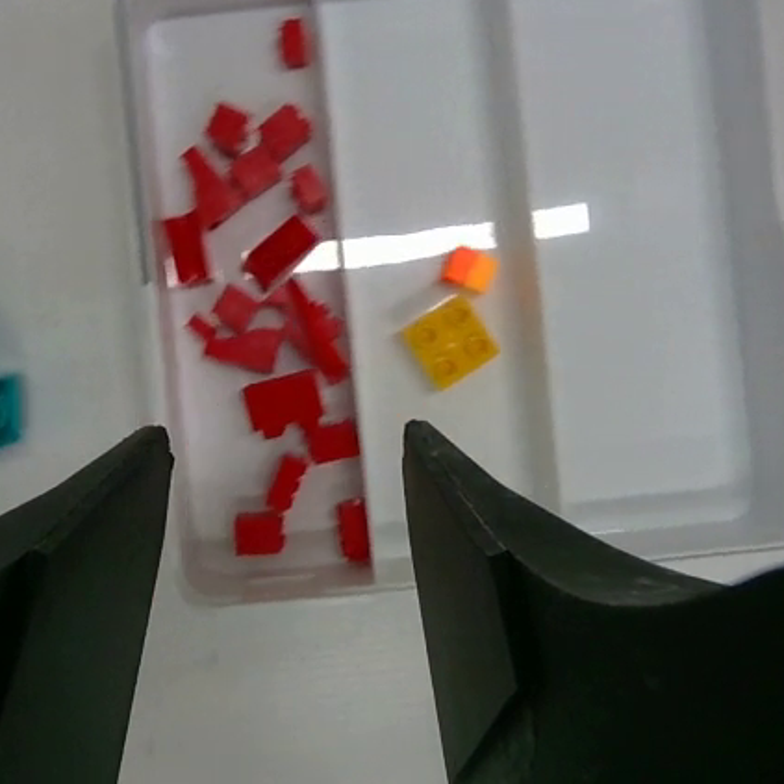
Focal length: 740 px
<question>To move the white tray located at (540, 99) away from the middle of the image, do I slide it right or left?</question>
<answer>right</answer>
<question>To set a cup down as far from the white tray located at (540, 99) as possible, which side of the image should it go on, right or left?</question>
<answer>left</answer>
